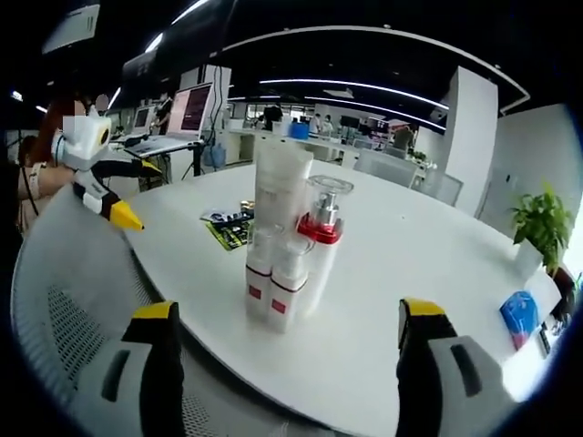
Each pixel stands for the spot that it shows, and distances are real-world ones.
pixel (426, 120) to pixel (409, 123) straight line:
55 cm.
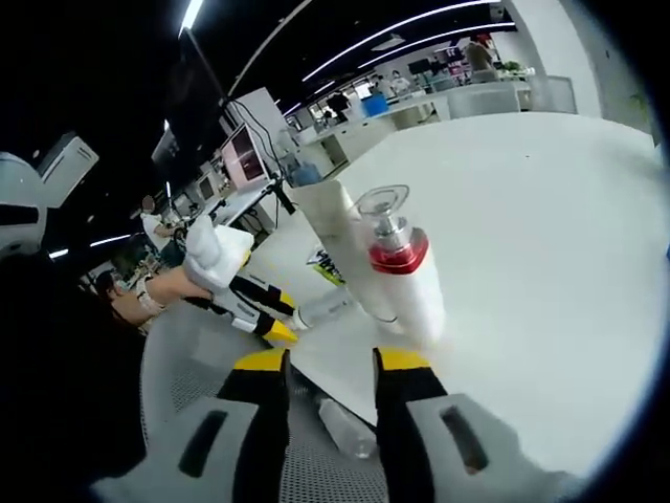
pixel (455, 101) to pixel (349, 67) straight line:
489 cm.
